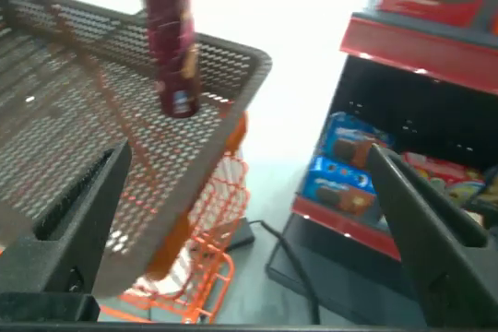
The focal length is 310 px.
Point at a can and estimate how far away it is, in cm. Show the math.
Pixel: (171, 55)
Opposite edges: (156, 60), (196, 55)
Span in the image = √((196 − 156)² + (60 − 55)²) = 40 px
True span ≈ 4.8 cm
Distance = focal length × true span ÷ span in the image = 310 × 4.8 ÷ 40 = 37.2 cm
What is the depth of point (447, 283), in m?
0.079
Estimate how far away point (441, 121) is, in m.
0.615
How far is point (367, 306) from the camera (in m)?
0.929
